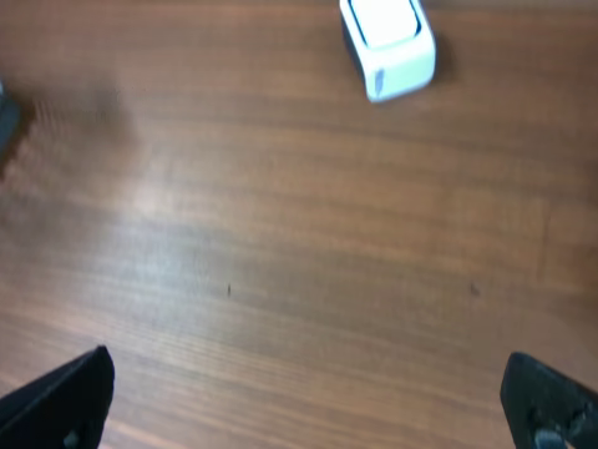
Pixel (313, 28) is how far from the camera? Reply in plain English. Answer: Its depth is about 590 mm.
the depth at pixel (242, 105)? Reply in plain English. Answer: Somewhere near 551 mm.
closer to camera: pixel (191, 95) or pixel (485, 427)? Reply in plain English. Answer: The nearer one is pixel (485, 427).
Say whether pixel (300, 351) is located less than 500 mm from the camera that shot this. Answer yes or no. Answer: Yes.
Work out how far pixel (542, 139) is from the camera's viewpoint. Reply in plain English. Answer: Around 453 mm.
Let me know the depth of pixel (493, 287). Reply in plain English. Answer: It's roughly 396 mm from the lens.
Find the real distance, not the image one, between pixel (300, 351) and pixel (313, 28). Reply in plain English. Answer: About 454 mm.
how far is pixel (242, 105) from pixel (542, 139) in real life
Reply in plain English. Answer: Around 374 mm.
